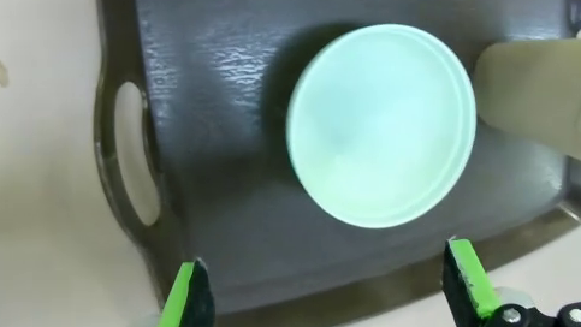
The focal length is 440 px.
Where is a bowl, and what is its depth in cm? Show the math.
Location: (381, 124)
Edges: (380, 24), (380, 229)
Apparent span = 229 − 24 = 205 px
Physical span ≈ 12.3 cm
Depth = focal length × physical span ÷ apparent span = 440 × 12.3 ÷ 205 = 26.4 cm
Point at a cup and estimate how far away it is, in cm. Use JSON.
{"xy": [574, 116], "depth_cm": 22.4}
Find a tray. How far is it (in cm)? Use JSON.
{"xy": [207, 25], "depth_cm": 24.6}
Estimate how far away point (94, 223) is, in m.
0.24
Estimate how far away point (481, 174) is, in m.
0.35
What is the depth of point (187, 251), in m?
0.26
